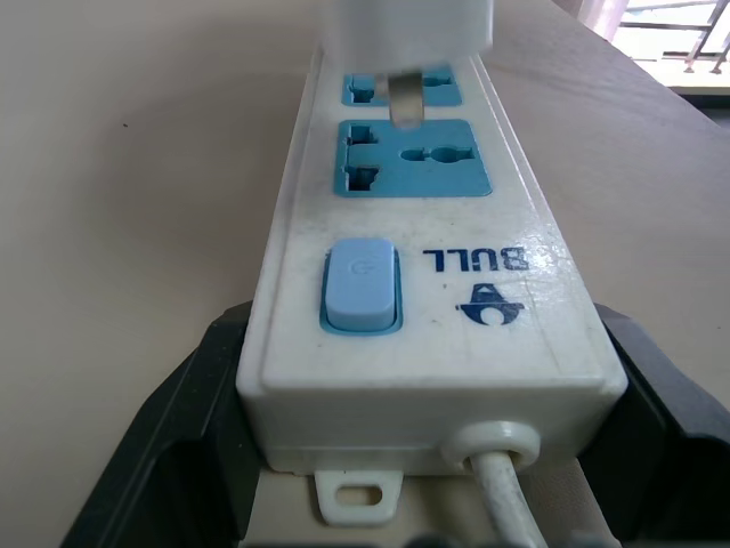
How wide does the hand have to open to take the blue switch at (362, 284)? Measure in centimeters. 1.1 cm
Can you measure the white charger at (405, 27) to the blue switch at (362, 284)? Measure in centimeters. 3.9 cm
